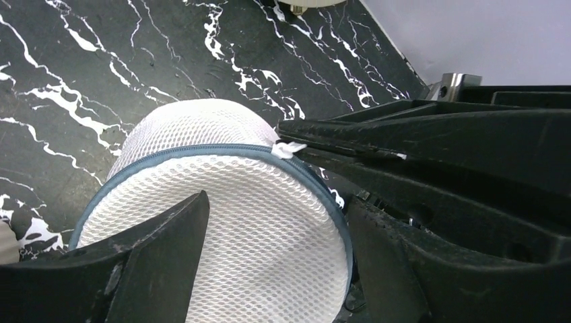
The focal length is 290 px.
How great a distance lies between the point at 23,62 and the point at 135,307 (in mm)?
277

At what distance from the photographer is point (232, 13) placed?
1.122ft

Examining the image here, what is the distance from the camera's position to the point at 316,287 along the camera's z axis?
6.58 inches

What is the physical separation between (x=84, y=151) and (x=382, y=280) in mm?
270

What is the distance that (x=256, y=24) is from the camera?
13.99 inches

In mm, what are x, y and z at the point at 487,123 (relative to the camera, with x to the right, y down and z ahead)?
(67, -13, 93)

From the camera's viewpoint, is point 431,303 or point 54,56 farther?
point 54,56

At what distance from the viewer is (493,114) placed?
9.2 centimetres

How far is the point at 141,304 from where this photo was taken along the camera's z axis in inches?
3.16

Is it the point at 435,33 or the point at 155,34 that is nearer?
the point at 155,34

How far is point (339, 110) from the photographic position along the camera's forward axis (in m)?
0.400

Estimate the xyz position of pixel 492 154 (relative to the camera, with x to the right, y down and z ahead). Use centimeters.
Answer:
(6.8, -0.3, 9.2)

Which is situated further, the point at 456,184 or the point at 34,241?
the point at 34,241

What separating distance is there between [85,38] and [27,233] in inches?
7.05

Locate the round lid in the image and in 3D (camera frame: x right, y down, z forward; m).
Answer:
(256, 235), at (-0.013, 0.038, 0.155)

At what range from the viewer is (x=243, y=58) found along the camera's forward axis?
13.45 inches

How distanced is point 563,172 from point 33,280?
12.1cm

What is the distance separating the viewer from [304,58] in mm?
383
